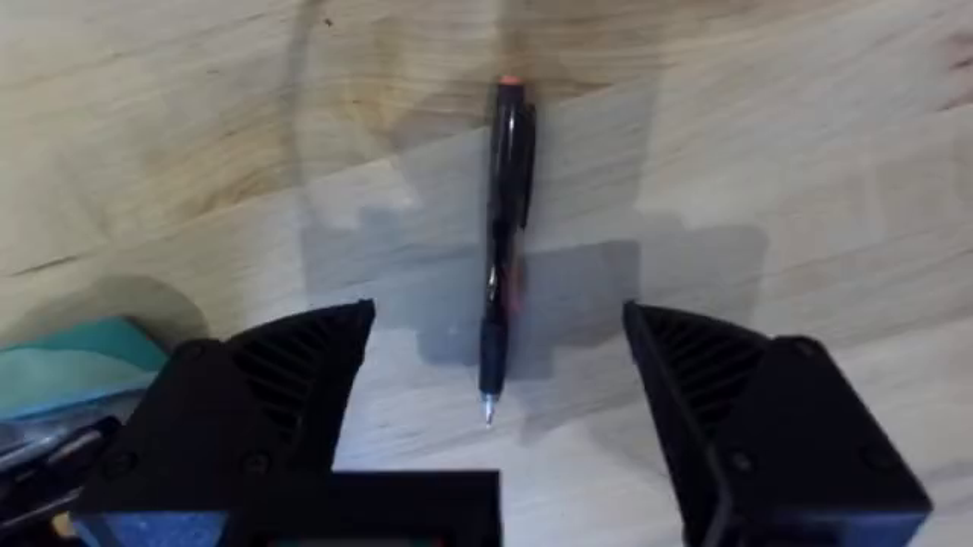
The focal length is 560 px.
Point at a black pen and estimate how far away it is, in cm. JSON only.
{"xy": [505, 249], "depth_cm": 21.9}
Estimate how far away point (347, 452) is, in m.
0.261
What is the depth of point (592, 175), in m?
0.216
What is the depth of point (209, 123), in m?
0.209
